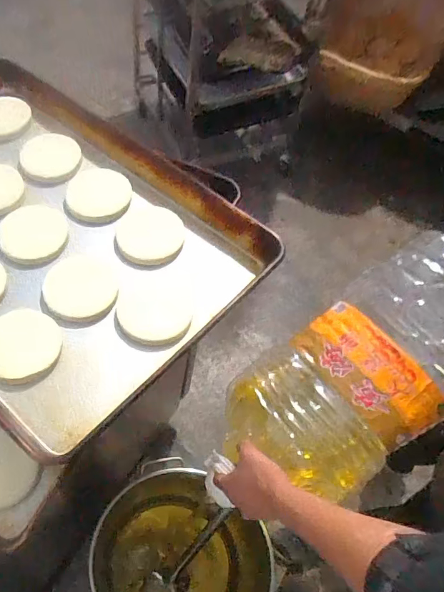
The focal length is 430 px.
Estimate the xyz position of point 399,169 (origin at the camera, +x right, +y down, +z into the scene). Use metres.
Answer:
(0.665, -0.462, 1.950)

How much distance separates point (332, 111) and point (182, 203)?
1.399m

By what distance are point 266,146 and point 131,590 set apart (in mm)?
1626

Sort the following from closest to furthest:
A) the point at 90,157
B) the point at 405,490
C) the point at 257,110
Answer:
the point at 90,157
the point at 405,490
the point at 257,110

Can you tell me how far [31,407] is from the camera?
44.4 cm

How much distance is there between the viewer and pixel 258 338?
1502mm

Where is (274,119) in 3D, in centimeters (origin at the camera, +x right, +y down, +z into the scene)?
(17.2, -62.9, 180.9)

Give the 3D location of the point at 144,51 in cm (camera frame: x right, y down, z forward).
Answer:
(-32.7, -93.1, 185.6)

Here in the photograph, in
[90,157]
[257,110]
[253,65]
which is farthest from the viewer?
[257,110]

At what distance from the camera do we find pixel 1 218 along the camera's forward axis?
1.946 ft

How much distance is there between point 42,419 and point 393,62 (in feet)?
6.933

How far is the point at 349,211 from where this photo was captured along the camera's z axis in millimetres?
1926

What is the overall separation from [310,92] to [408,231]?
648mm

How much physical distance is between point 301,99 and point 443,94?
0.580 metres

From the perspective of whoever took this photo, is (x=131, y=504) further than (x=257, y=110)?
No

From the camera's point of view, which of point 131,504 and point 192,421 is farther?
point 192,421

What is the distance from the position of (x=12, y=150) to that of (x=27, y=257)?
0.768 ft

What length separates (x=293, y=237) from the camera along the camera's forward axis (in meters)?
1.868

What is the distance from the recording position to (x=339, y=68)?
68.59 inches

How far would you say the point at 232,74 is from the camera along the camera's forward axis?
1517 mm

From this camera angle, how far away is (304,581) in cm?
109.6

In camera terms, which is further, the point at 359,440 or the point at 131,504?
the point at 131,504

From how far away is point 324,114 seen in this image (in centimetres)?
184.9
